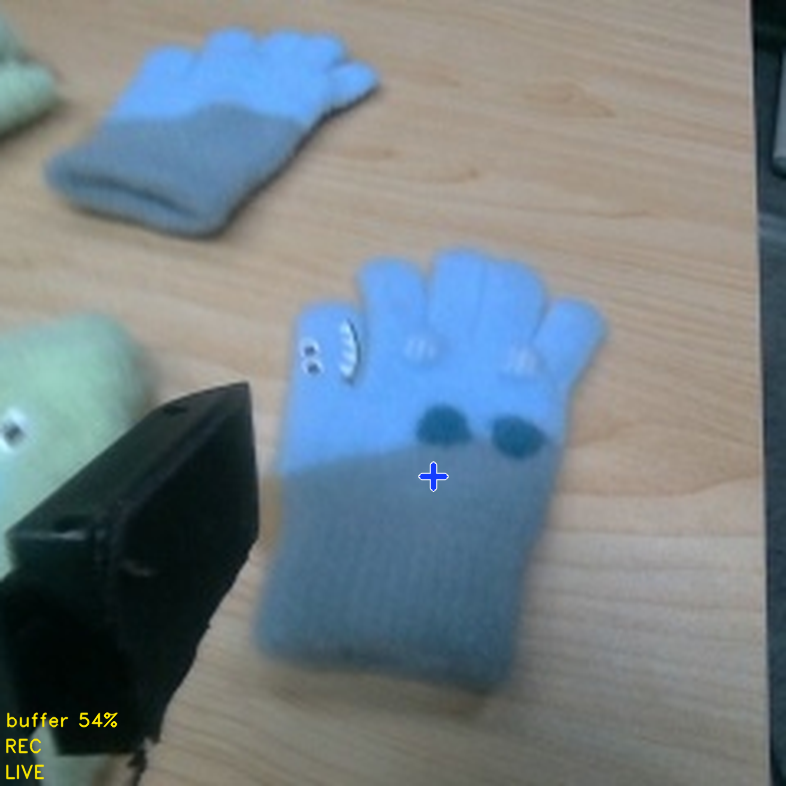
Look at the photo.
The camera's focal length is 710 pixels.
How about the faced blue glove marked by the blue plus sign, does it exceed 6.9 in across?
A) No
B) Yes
A
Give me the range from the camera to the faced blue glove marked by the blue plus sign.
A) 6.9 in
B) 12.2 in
A
